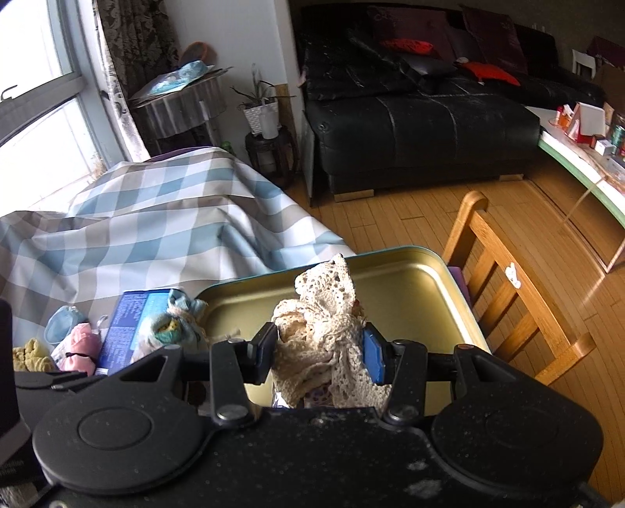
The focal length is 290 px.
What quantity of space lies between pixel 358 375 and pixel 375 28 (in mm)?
2186

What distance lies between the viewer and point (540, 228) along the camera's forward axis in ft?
2.96

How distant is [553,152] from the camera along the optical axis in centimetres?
89.0

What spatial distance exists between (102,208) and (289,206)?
0.47 metres

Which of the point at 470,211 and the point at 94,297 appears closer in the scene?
the point at 470,211

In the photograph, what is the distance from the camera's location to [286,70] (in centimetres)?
100.8

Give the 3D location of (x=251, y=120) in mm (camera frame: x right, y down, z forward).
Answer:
(-270, -537, 1035)

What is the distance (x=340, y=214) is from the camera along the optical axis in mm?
1075

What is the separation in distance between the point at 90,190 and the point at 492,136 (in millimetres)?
1378

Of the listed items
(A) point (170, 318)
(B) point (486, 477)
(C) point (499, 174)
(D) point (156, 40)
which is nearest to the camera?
(B) point (486, 477)

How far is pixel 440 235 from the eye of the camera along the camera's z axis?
37.14 inches

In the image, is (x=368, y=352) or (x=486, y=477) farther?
(x=368, y=352)

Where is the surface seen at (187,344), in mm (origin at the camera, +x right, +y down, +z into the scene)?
(-94, 62, 185)

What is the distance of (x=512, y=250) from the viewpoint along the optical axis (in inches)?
10.14

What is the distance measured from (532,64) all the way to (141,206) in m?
2.94

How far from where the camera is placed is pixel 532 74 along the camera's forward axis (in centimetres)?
162.3

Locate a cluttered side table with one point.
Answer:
[581, 155]

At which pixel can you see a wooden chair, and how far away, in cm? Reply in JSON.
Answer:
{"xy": [533, 299], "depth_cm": 22.6}

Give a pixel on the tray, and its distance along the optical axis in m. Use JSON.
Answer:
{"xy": [410, 289], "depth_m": 0.331}

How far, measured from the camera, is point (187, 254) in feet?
1.40

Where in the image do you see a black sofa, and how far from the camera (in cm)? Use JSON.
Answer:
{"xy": [422, 117], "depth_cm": 89.1}
